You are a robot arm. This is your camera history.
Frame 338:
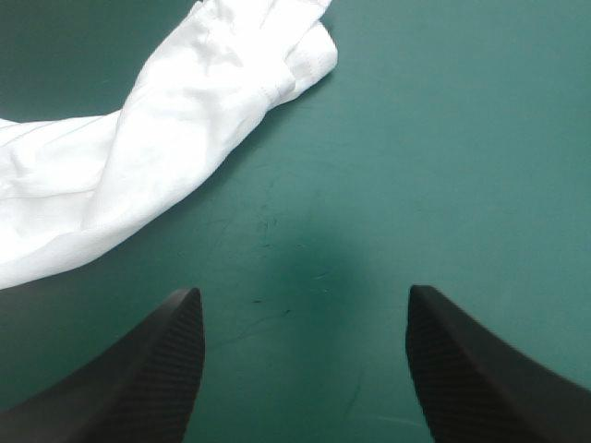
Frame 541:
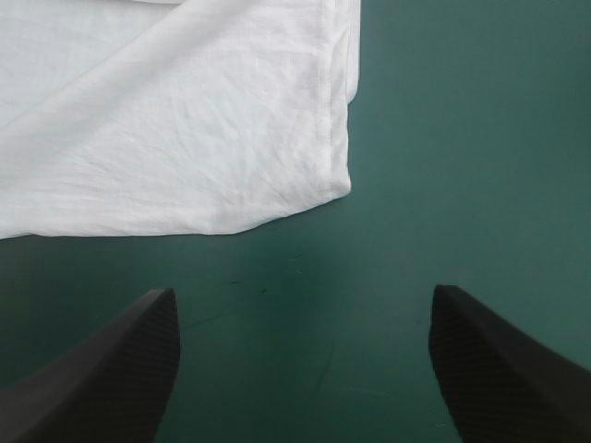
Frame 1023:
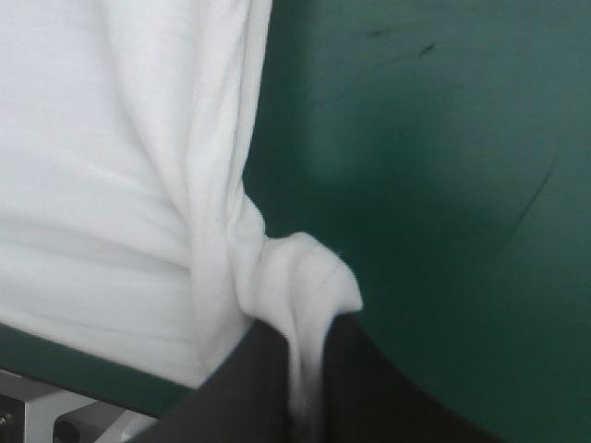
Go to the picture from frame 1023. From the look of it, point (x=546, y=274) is 6.4 inches from the camera.
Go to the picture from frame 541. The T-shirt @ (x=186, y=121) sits 11.7 inches from the camera.
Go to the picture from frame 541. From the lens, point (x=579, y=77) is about 12.3 inches away.
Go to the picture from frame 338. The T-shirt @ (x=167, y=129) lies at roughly 11.3 inches from the camera.
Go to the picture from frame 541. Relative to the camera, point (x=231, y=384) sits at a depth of 11.4 inches.
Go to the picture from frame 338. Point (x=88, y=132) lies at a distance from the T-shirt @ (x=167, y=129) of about 1.9 inches.
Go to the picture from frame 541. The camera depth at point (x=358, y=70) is 12.1 inches.
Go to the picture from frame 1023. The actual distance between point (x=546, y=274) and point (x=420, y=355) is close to 2.1 inches.
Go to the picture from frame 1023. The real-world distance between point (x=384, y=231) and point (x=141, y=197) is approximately 3.7 inches.
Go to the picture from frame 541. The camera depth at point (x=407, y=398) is 11.5 inches.
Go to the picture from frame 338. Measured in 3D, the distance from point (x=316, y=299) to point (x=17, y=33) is 10.1 inches.
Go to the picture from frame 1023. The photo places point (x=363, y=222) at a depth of 6.8 inches.
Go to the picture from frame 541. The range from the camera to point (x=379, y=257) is 11.8 inches.
